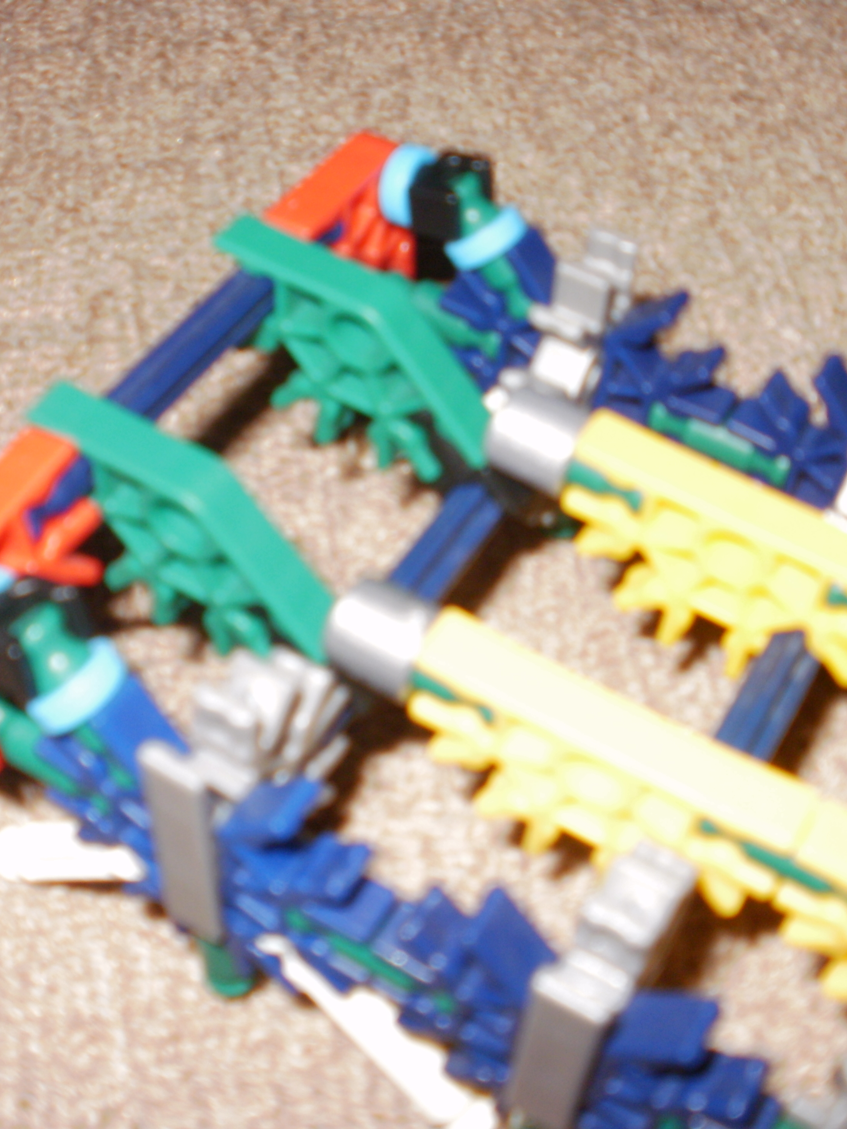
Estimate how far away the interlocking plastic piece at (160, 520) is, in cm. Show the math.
Edge pixels: (50, 387), (268, 649)
True span ≈ 3.6 cm
Apparent span = √((268 − 50)² + (649 − 387)²) = 341 px
Focal length ≈ 1580 px
Depth = focal length × true span / apparent span = 1580 × 3.6 / 341 = 16.7 cm
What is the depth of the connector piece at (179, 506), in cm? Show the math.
Edge pixels: (52, 385), (268, 646)
True span ≈ 3.6 cm
Apparent span = √((268 − 52)² + (646 − 385)²) = 339 px
Depth = focal length × true span / apparent span = 1580 × 3.6 / 339 = 16.8 cm
